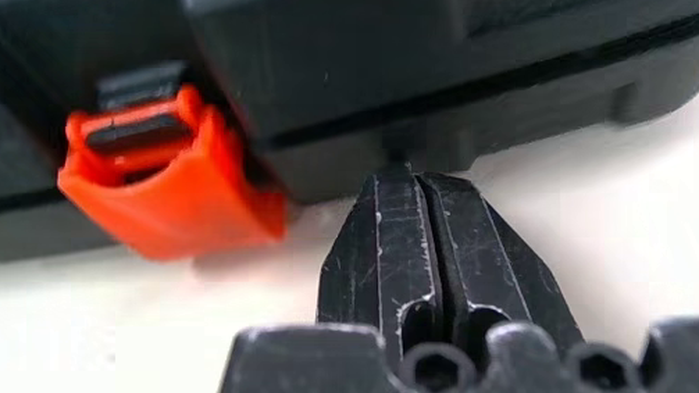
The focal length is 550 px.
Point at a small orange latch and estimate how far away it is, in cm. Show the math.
Location: (160, 184)
Opposite edges: (74, 202), (247, 159)
Size in pixels = √((247 − 74)² + (202 − 159)²) = 178 px
Actual size ≈ 2.7 cm
Distance = focal length × actual size ÷ size in pixels = 550 × 2.7 ÷ 178 = 8.3 cm
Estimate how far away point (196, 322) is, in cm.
10.9
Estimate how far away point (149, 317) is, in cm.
11.2
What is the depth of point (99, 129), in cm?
8.2
